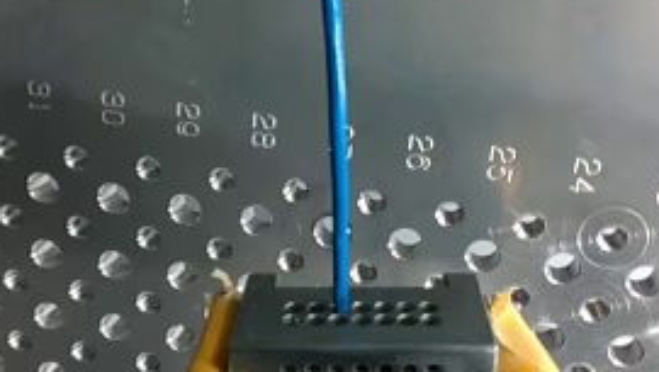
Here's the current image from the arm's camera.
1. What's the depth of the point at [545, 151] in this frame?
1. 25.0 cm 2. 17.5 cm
2
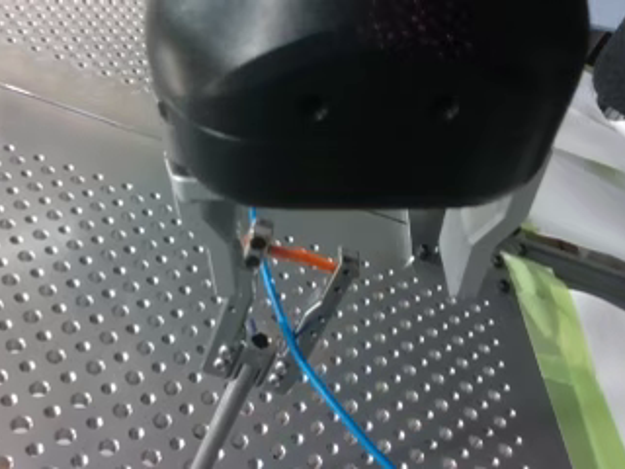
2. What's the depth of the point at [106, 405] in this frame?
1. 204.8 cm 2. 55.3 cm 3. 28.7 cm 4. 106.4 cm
3
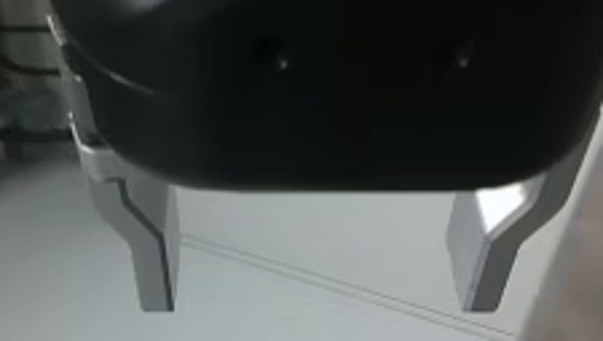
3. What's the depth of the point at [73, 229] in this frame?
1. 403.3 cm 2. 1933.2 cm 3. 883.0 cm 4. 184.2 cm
4
